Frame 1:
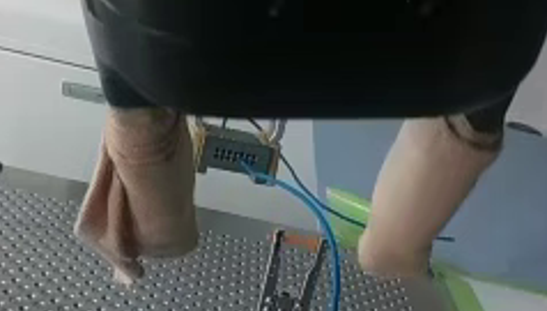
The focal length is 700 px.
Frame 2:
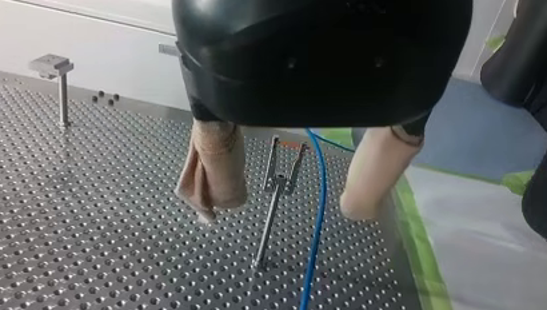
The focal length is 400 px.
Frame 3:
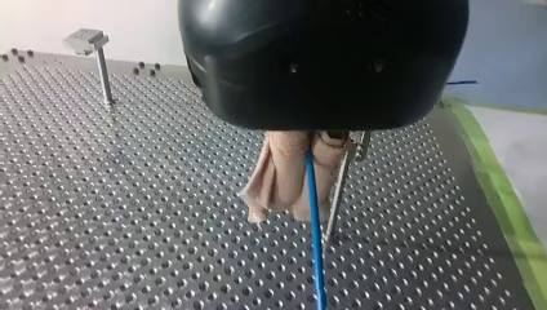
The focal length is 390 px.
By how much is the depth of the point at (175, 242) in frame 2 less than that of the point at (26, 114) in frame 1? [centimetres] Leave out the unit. 73.6
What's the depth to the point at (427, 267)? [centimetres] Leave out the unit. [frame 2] 54.4
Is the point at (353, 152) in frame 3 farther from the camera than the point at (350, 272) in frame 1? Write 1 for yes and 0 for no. 0
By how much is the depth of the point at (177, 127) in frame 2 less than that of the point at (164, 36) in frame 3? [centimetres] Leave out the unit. 37.2
